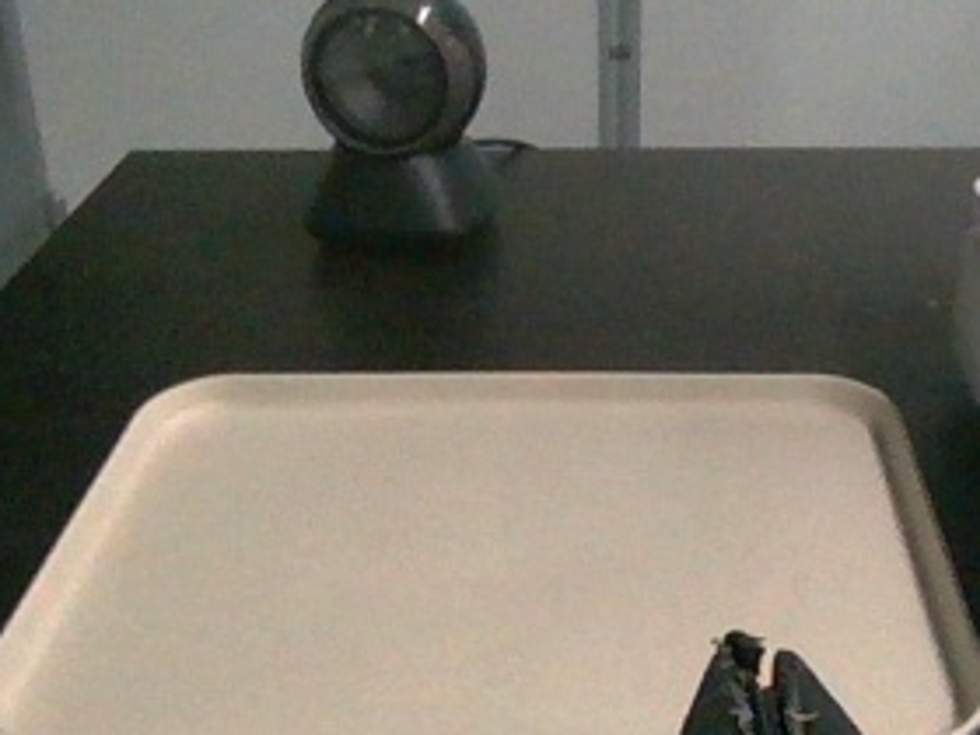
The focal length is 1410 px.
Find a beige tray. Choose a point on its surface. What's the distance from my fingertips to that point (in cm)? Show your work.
Where the fingertips would meet: at (746, 726), depth ≈ 10.0 cm
Beige tray: at (316, 568), depth ≈ 49.0 cm
Ahead = object depth - fingertip depth = 49.0 - 10.0 = 39.0 cm
Right of the fingertips ≈ -11.5 cm
Down from the fingertips ≈ 3.3 cm
Straight-line distance = sqrt(ahead^2 + right^2 + down^2) = sqrt(39.0^2 + (-11.5)^2 + 3.3^2) = 40.8 cm
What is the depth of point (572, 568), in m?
0.487
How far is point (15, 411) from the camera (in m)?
0.590
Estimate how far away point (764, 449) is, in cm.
55.1
